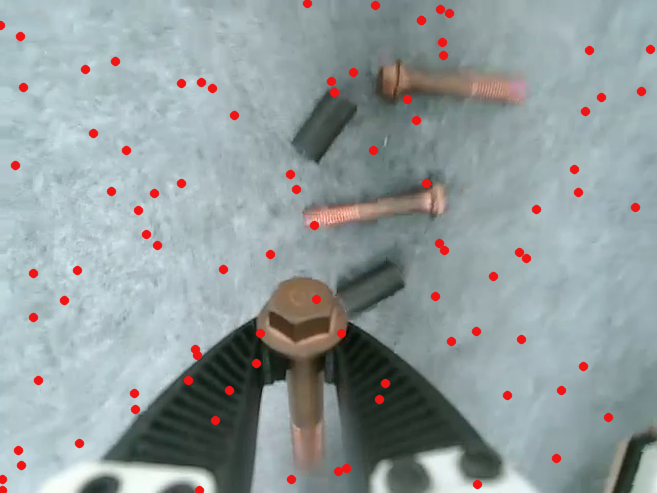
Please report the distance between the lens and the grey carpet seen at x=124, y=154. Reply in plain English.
The grey carpet seen at x=124, y=154 sits 9.5 inches from the camera.
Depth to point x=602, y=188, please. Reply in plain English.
The z-distance from the camera to point x=602, y=188 is 9.7 inches.
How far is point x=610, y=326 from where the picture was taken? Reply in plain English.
The estimated depth of point x=610, y=326 from the camera is 10.1 inches.
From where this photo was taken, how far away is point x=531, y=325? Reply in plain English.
Along the camera's viewing axis, point x=531, y=325 is 10.1 inches out.
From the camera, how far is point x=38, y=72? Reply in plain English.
The z-distance from the camera to point x=38, y=72 is 9.3 inches.
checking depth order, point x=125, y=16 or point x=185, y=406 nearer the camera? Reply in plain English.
Of point x=125, y=16 and point x=185, y=406, the lower depth value goes to point x=185, y=406.
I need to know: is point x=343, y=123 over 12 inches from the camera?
No
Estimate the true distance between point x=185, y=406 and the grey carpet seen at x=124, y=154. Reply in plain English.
Point x=185, y=406 and the grey carpet seen at x=124, y=154 sit about 7.3 inches from each other.
